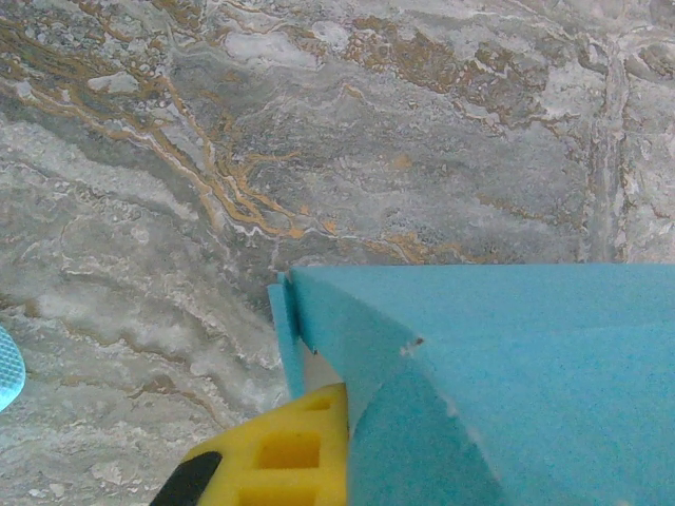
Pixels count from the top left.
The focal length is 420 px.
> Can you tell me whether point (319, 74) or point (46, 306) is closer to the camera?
Point (46, 306).
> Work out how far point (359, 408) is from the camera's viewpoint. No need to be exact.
8 centimetres.
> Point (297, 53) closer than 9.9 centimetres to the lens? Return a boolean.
False
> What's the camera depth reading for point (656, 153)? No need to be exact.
26 centimetres.
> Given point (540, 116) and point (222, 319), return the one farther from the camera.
Point (540, 116).
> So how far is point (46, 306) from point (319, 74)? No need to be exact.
14 centimetres.
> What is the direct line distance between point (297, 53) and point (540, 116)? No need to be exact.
14 centimetres.
